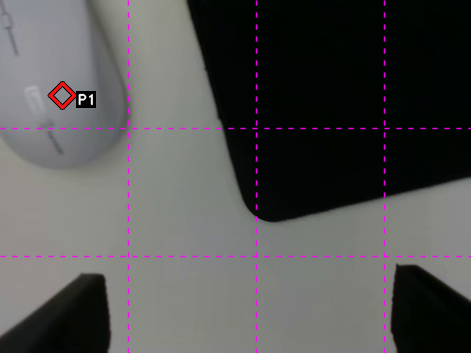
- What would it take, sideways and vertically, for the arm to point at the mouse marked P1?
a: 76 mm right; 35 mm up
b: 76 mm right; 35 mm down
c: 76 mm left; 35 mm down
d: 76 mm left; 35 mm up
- d
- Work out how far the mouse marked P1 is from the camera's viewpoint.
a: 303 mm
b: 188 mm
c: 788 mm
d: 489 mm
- b
